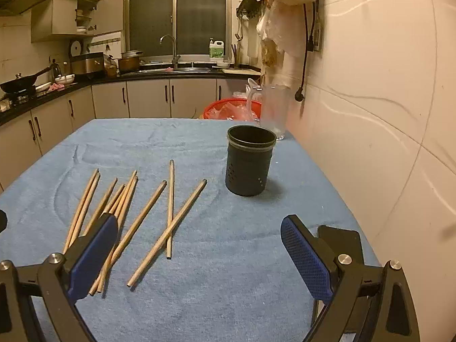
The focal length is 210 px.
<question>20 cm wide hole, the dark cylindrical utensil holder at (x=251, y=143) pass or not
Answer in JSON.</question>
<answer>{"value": true}</answer>
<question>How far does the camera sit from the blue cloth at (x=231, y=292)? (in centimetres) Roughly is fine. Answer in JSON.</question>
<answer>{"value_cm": 19}</answer>
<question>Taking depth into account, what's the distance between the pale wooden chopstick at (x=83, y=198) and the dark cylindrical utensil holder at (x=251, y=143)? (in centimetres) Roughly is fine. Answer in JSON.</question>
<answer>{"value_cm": 29}</answer>
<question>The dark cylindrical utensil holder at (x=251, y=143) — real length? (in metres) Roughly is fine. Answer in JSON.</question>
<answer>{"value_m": 0.12}</answer>
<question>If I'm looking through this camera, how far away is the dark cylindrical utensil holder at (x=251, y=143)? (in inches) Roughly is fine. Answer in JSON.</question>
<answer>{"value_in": 12}</answer>
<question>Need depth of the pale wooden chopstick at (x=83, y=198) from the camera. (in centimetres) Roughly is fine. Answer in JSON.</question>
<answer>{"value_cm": 31}</answer>
